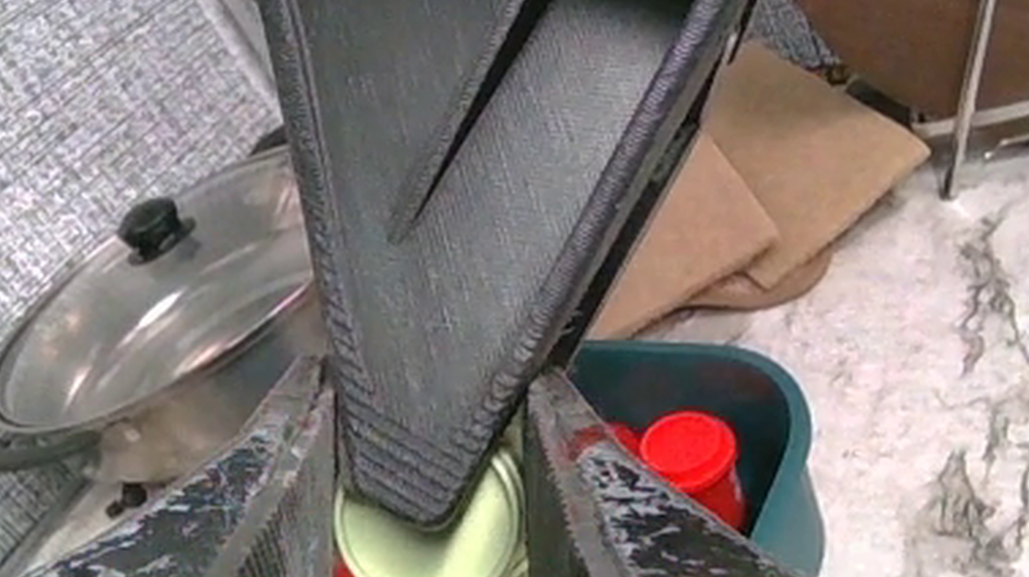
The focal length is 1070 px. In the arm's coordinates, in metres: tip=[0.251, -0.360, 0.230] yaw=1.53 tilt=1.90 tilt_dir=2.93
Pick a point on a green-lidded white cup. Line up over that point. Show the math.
Green-lidded white cup: pixel (412, 567)
Where the gripper would land: (406, 385)
Error right in the picture ≈ -0.003 m
Error up in the picture ≈ -0.026 m
Picture right, in the arm's axes = (cos(yaw), sin(yaw)) = (cos(1.53), sin(1.53)) = (0.041, 0.999)
Picture up, in the arm's axes = (-sin(yaw), cos(yaw)) = (-0.999, 0.041)
Move = error right × picture right + error up × picture up = -0.003 × (0.041, 0.999) + (-0.026) × (-0.999, 0.041) = (0.026, -0.004) m
New position = tip + move = (0.251, -0.360) + (0.026, -0.004) = (0.277, -0.364) m
Length of the move = √(0.026² + (-0.004)²) = 0.026 m
Already lined up (within 0.02 m)? 0.026 ≥ 0.02, so no
